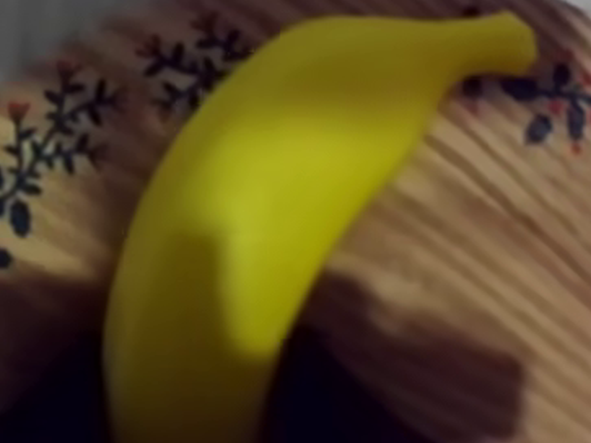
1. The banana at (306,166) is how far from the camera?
0.101 m
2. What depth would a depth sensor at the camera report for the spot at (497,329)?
0.137 m
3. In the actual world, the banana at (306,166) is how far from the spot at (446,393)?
0.069 m
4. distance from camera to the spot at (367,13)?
0.121 m
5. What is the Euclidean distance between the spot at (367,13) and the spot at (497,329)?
0.074 m
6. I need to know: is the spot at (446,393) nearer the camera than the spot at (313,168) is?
No
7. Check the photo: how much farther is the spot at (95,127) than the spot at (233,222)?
0.024 m
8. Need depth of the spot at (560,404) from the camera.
0.140 m
